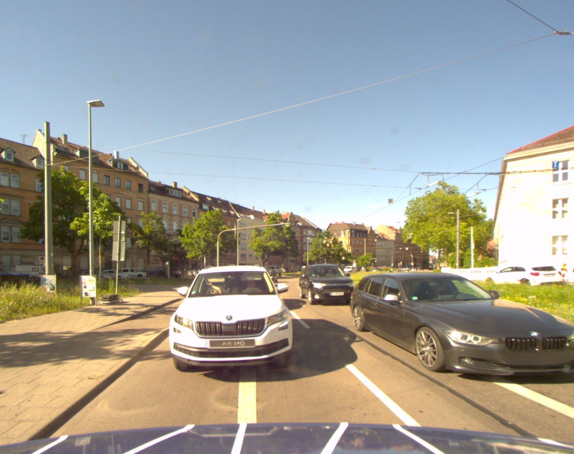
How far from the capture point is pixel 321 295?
11640 millimetres

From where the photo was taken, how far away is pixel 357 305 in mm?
7287

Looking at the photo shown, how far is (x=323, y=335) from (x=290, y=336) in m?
3.36

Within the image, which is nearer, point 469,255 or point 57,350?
point 57,350

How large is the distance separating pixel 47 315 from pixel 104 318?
1.93 meters

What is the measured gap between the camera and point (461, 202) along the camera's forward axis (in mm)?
62383

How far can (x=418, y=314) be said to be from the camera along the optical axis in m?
4.95

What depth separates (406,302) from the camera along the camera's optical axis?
5487 mm

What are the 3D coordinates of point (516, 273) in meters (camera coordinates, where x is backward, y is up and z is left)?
(-20.54, -3.12, -13.93)

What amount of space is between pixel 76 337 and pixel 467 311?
822 cm

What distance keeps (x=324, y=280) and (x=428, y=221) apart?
56226 mm

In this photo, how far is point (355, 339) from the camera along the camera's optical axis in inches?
270

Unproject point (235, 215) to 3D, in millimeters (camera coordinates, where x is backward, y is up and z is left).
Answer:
(-76354, 2682, 13494)

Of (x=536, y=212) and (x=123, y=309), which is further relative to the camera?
(x=536, y=212)

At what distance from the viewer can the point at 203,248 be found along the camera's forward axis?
115 ft

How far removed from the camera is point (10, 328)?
6680 millimetres

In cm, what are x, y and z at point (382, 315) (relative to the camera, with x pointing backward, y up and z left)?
(-574, -168, -175)

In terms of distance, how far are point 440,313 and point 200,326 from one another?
3753 millimetres

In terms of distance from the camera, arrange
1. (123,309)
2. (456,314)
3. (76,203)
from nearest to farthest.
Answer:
(456,314) → (123,309) → (76,203)

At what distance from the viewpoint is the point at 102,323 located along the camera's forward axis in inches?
322

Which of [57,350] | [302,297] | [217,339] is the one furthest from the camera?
[302,297]

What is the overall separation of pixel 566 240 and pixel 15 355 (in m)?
42.2
